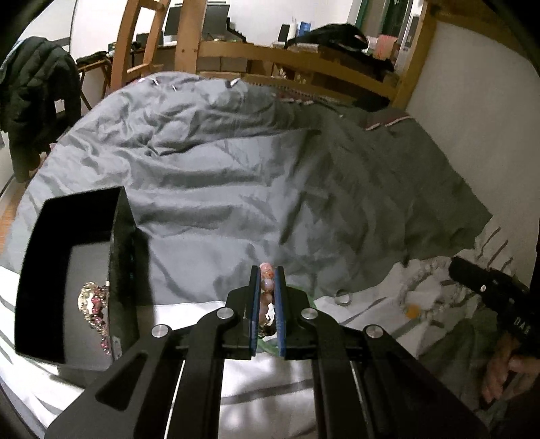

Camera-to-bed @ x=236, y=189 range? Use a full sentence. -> The bed @ x=236, y=189 lies at roughly 25.8 cm from the camera.
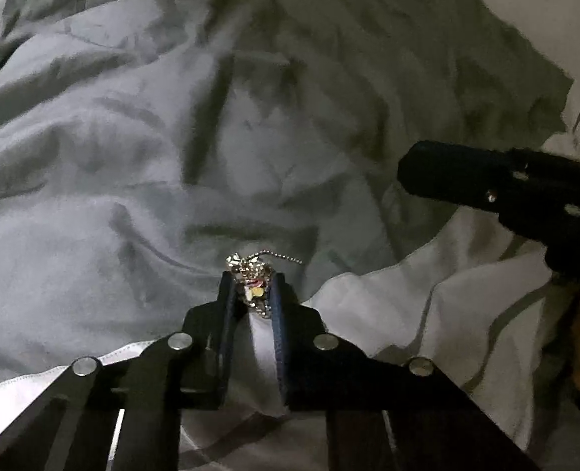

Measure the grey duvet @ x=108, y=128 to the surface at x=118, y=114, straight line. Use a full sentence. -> The Euclidean distance from the grey duvet @ x=108, y=128 to the surface at x=118, y=114 measures 0.8 cm.
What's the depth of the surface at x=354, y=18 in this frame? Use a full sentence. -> From the lens, the surface at x=354, y=18 is about 24.5 cm away.
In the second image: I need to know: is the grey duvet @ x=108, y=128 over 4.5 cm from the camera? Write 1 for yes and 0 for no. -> 1
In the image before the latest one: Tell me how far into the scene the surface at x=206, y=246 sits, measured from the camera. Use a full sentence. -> The distance from the camera to the surface at x=206, y=246 is 21.5 cm.
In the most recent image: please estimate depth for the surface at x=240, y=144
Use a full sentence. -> From where the picture was taken, the surface at x=240, y=144 is about 14.1 cm away.
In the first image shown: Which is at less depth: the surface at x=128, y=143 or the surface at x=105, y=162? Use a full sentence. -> Between the surface at x=105, y=162 and the surface at x=128, y=143, the nearer to the camera turns out to be the surface at x=105, y=162.
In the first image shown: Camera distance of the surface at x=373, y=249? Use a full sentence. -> Relative to the camera, the surface at x=373, y=249 sits at a depth of 26.5 cm.
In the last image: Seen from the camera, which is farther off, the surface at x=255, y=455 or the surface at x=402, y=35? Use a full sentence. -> Between the surface at x=402, y=35 and the surface at x=255, y=455, the one that lies farther from the camera is the surface at x=402, y=35.
